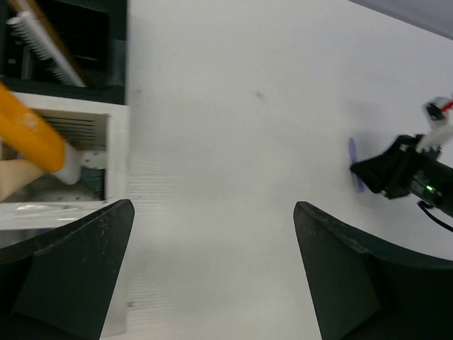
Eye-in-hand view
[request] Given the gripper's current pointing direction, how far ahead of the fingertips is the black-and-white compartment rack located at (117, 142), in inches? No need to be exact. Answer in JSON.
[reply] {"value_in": 3}
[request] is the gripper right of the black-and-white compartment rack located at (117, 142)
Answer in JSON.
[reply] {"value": true}
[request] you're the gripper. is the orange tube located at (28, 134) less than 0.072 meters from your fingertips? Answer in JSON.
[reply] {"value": false}
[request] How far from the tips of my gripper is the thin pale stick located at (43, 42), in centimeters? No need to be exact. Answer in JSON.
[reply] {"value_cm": 22}
